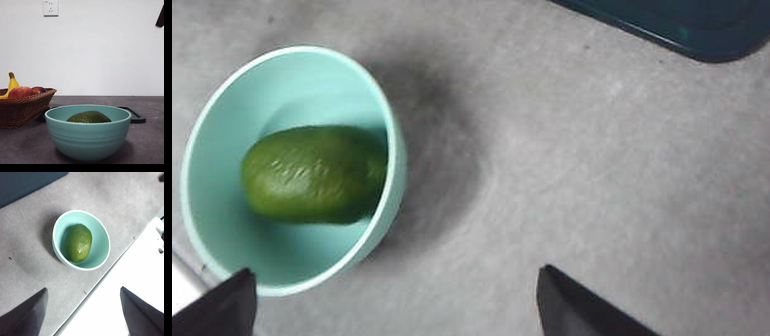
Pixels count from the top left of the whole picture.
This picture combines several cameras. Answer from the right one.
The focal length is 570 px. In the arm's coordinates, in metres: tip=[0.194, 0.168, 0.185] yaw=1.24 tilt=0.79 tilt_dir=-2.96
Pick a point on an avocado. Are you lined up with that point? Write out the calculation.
Avocado: at (314, 174)
Spot straight below the gripper: (546, 308)
Error right in the picture ≈ -0.091 m
Error up in the picture ≈ 0.059 m
Picture right, in the arm's axes = (cos(yaw), sin(yaw)) = (cos(1.24), sin(1.24)) = (0.325, 0.946)
Picture up, in the arm's axes = (-sin(yaw), cos(yaw)) = (-0.946, 0.325)
Move = error right × picture right + error up × picture up = -0.091 × (0.325, 0.946) + 0.059 × (-0.946, 0.325) = (-0.085, -0.067) m
New position = tip + move = (0.194, 0.168) + (-0.085, -0.067) = (0.109, 0.101) m
Length of the move = √((-0.085)² + (-0.067)²) = 0.108 m
Lined up (within 0.02 m)? 0.108 ≥ 0.02, so no
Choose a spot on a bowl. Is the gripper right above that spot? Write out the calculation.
Bowl: at (220, 209)
Spot straight below the gripper: (546, 308)
Error right in the picture ≈ -0.153 m
Error up in the picture ≈ 0.048 m
Picture right, in the arm's axes = (cos(yaw), sin(yaw)) = (cos(1.24), sin(1.24)) = (0.325, 0.946)
Picture up, in the arm's axes = (-sin(yaw), cos(yaw)) = (-0.946, 0.325)
Move = error right × picture right + error up × picture up = -0.153 × (0.325, 0.946) + 0.048 × (-0.946, 0.325) = (-0.095, -0.129) m
New position = tip + move = (0.194, 0.168) + (-0.095, -0.129) = (0.099, 0.039) m
Length of the move = √((-0.095)² + (-0.129)²) = 0.160 m
Lined up (within 0.02 m)? 0.160 ≥ 0.02, so no
